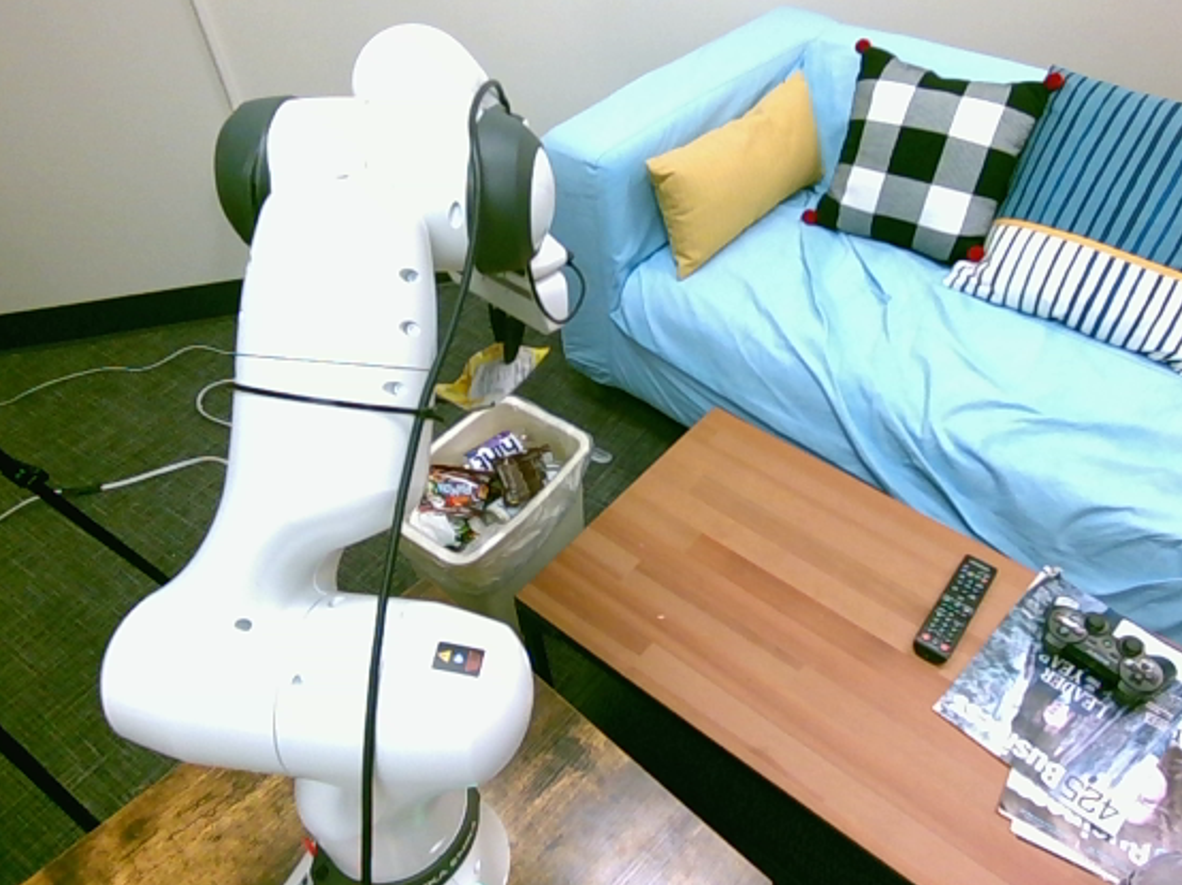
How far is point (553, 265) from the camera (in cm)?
102.8
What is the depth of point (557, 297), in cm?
104.9
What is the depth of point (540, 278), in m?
1.022
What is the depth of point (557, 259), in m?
1.032
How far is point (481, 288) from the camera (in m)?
1.120
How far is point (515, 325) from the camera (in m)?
1.132
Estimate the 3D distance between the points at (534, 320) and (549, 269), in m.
0.077
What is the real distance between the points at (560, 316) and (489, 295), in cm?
11.6
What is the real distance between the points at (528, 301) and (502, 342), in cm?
12.0
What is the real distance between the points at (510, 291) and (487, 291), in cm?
5.3
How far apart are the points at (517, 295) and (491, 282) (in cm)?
5.0
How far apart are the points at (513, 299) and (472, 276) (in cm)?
8.1
